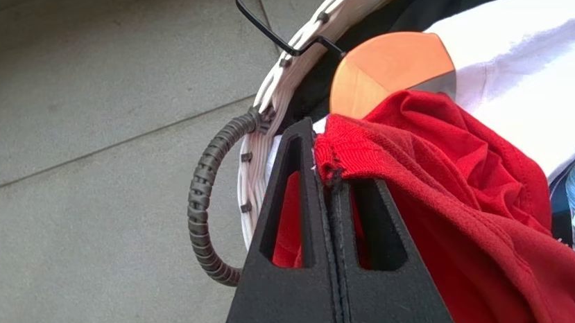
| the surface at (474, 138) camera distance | 12.2in |
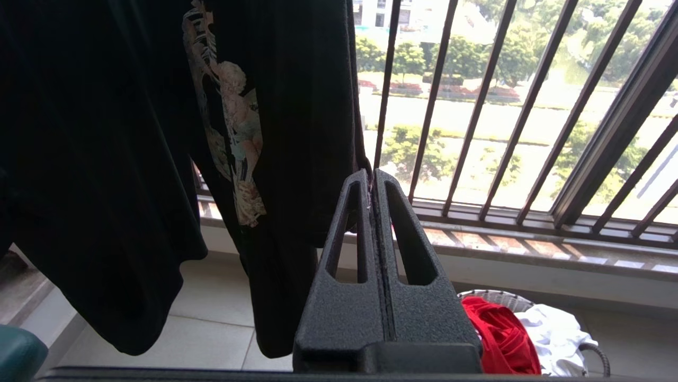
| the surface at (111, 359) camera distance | 43.7in |
